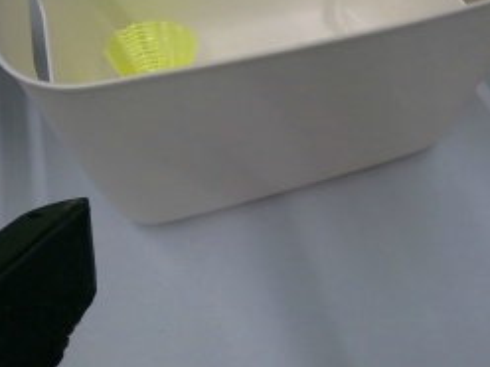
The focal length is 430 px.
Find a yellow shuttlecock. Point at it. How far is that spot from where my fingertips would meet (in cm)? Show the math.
Where the fingertips would meet: pixel (294, 204), depth ≈ 11.2 cm
Yellow shuttlecock: pixel (149, 44), depth ≈ 30.0 cm
Ahead = object depth − fingertip depth = 30.0 − 11.2 = 18.8 cm
Right of the fingertips ≈ -8.6 cm
Down from the fingertips ≈ -10.1 cm
Straight-line distance = √(ahead² + right² + down²) = √(18.8² + (-8.6)² + (-10.1)²) = 23.0 cm
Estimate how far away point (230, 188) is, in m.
0.262
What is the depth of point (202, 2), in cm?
34.6
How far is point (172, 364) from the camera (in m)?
0.245
